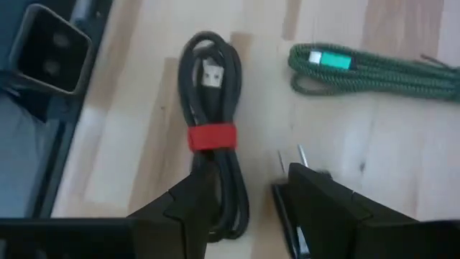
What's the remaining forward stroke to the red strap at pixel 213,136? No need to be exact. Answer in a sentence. The gripper's remaining advance to be level with the red strap at pixel 213,136 is 1 in.
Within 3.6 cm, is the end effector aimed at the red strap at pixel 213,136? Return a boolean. true
